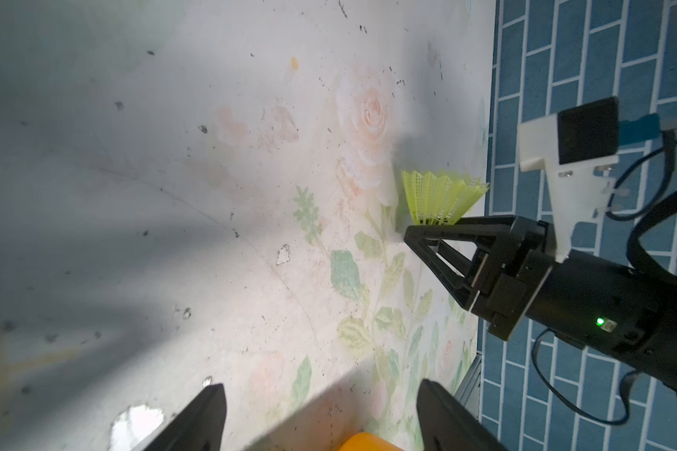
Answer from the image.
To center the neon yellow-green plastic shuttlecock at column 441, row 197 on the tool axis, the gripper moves 3.9in right and 0.9in up.
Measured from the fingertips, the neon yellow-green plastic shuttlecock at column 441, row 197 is 6.9in away.
